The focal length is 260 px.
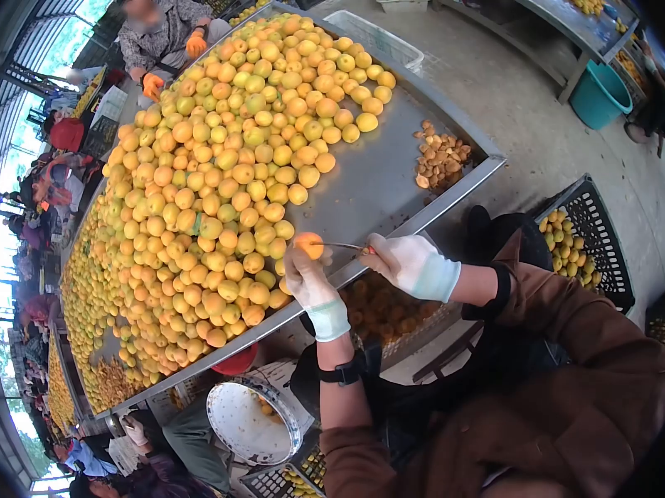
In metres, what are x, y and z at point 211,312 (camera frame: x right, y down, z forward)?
(-0.232, 0.125, 0.445)

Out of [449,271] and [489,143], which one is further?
[489,143]

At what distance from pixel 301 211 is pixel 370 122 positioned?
0.24 metres

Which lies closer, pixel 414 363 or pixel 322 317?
pixel 322 317

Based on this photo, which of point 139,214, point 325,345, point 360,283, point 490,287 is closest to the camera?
point 490,287

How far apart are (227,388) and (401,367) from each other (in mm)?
593

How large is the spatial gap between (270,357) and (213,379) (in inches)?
11.59

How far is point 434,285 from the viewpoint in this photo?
30.6 cm

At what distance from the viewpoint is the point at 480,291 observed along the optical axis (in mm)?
296

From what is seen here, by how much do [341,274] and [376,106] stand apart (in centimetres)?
35.6

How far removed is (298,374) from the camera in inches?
17.06

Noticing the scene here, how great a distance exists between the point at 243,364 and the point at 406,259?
81.0 centimetres

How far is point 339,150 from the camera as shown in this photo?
52.9 centimetres

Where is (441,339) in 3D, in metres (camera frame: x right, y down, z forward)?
(0.370, 0.309, 0.774)

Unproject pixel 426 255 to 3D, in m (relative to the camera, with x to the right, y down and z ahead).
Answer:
(0.126, 0.010, 0.326)

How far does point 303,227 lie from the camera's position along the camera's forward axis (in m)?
0.53

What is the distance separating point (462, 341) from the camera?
0.72m

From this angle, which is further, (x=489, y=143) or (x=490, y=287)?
(x=489, y=143)

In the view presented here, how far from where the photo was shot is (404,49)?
63.7 centimetres

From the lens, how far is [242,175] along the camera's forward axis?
477 millimetres

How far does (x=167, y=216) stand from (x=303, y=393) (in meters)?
0.43

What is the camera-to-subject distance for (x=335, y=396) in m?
0.34

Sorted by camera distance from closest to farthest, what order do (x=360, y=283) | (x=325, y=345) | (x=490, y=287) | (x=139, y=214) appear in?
(x=490, y=287), (x=325, y=345), (x=139, y=214), (x=360, y=283)
